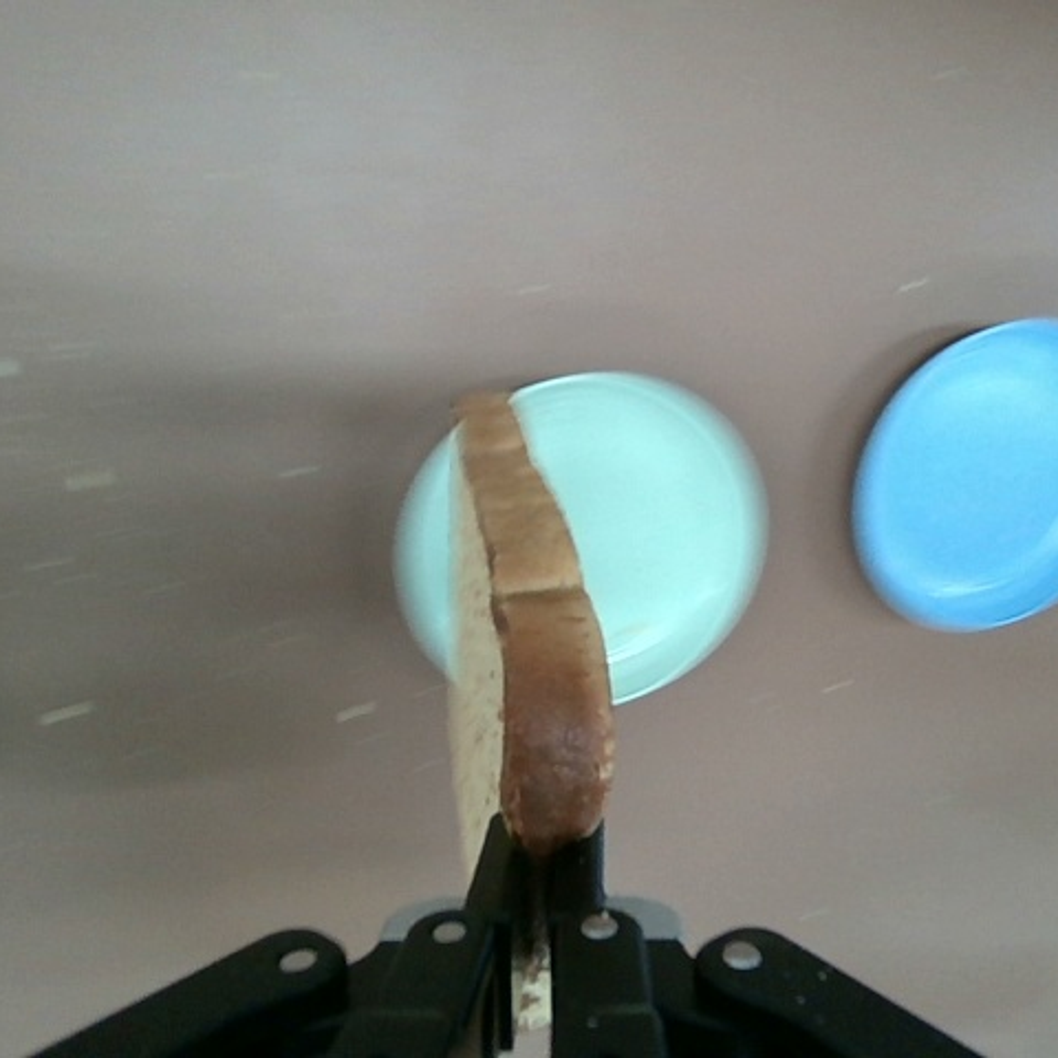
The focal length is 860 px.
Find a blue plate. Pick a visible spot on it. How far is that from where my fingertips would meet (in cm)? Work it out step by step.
Where the fingertips would meet: at (544, 861), depth ≈ 16.4 cm
Blue plate: at (1003, 463), depth ≈ 53.7 cm
Forward = object depth - fingertip depth = 53.7 - 16.4 = 37.3 cm
Right of the fingertips ≈ 26.7 cm
Down from the fingertips ≈ -10.9 cm
Straight-line distance = √(forward² + right² + down²) = √(37.3² + 26.7² + (-10.9)²) = 47.1 cm
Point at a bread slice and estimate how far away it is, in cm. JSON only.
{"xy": [530, 688], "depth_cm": 13.9}
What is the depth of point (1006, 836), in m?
0.65
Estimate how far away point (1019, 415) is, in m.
0.53
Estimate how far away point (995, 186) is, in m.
0.49
